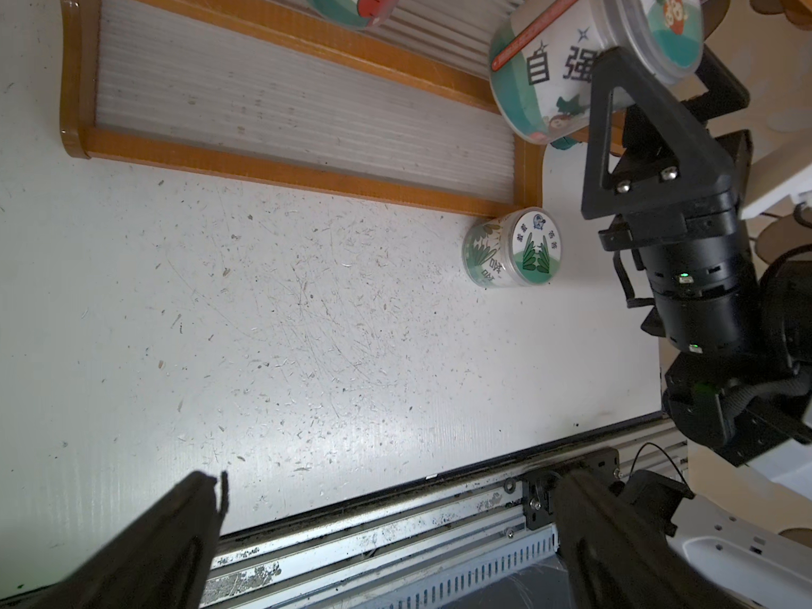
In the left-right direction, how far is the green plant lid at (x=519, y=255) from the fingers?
14.0 cm right.
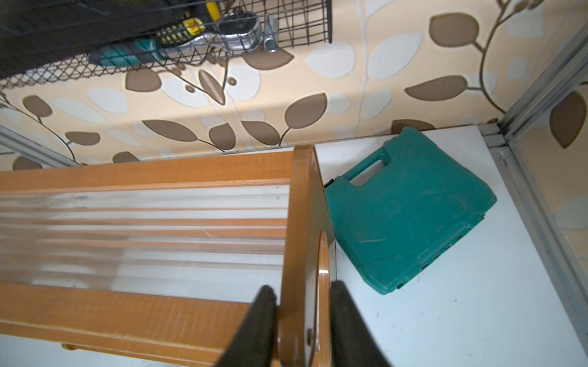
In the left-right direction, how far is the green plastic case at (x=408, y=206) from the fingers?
17.7 cm right.
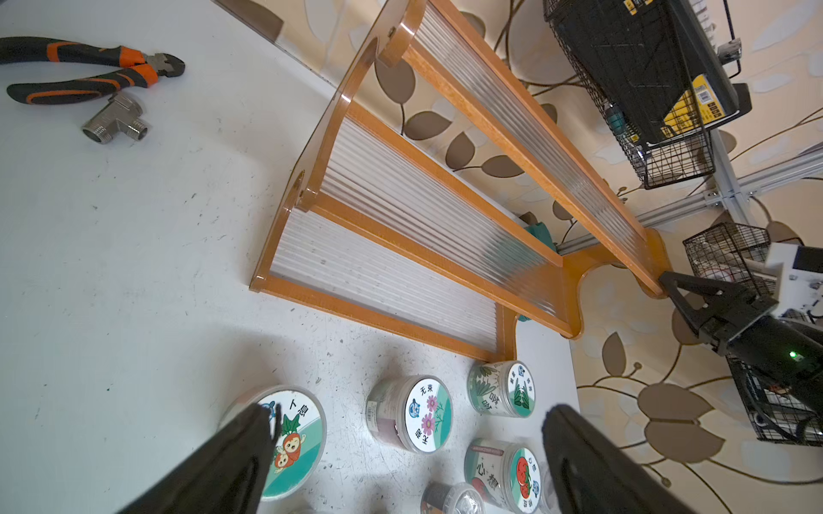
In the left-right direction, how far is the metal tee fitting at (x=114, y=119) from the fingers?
31.0 cm left.
